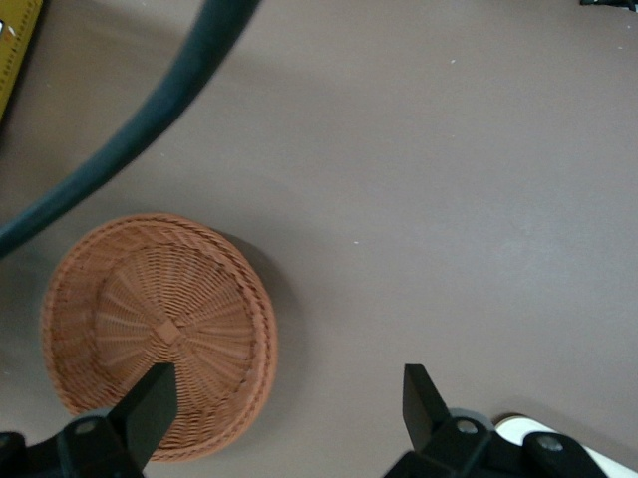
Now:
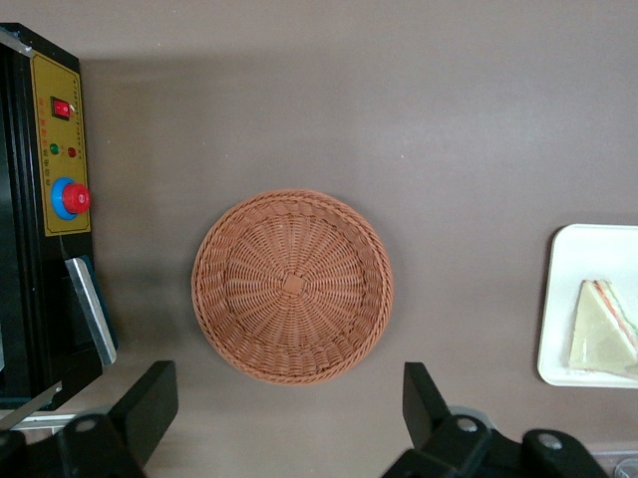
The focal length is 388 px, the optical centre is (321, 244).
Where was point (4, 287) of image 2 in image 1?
out of view
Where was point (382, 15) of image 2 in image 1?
[400, 70]
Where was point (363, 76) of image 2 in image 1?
[349, 130]
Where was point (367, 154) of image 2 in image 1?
[316, 222]
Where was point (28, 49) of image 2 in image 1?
out of view
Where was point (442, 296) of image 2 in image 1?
[334, 425]
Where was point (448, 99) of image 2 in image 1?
[438, 199]
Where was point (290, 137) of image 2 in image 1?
[238, 164]
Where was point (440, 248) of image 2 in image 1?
[355, 369]
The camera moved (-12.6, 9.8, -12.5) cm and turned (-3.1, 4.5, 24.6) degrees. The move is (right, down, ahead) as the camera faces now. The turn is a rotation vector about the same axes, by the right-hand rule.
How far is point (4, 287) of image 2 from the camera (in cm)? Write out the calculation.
Same point in image 1: out of view, so can't triangulate
Depth ≈ 46.0 cm
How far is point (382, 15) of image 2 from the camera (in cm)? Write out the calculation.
Same point in image 1: (400, 70)
Lens distortion: small
Without the rotation = (400, 70) rotated by (3.1, -4.5, -24.6) degrees = (286, 34)
Disparity in x = 286 - 382 = -96 px
Pixels from centre = 286 - 321 = -35 px
Depth = (focal length * move right - pixels from centre * move ahead) / disparity = (388 * (-12.6) - (-35) * (-12.5)) / (-96) = (-4888.8 - 437.5) / (-96) = -5326.3 / (-96) = 55.5 cm
